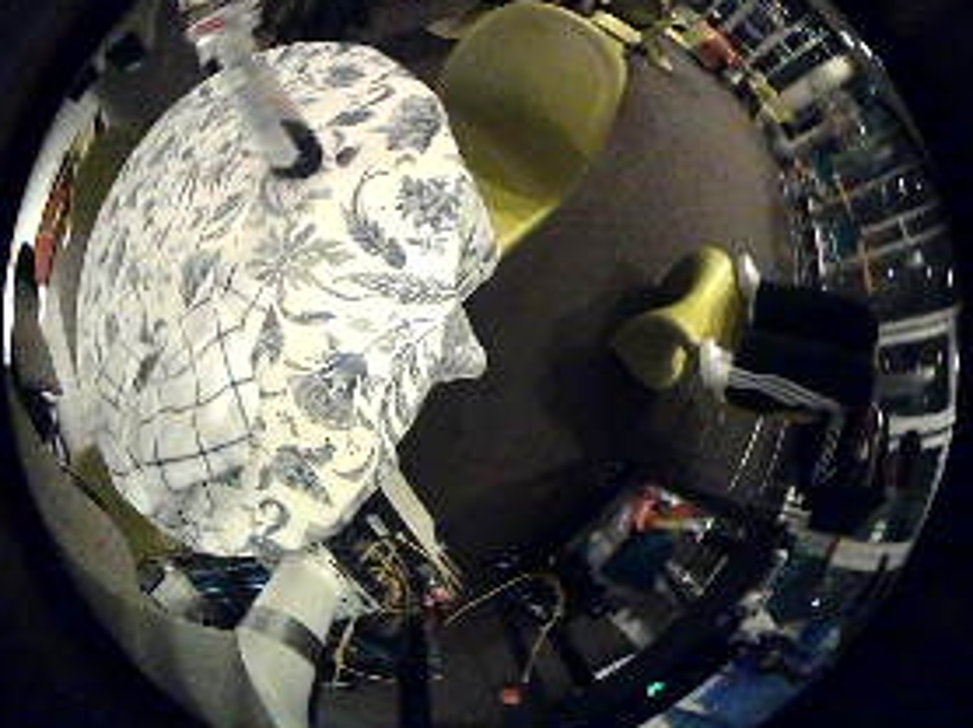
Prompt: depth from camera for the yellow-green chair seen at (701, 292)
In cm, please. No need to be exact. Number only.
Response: 85

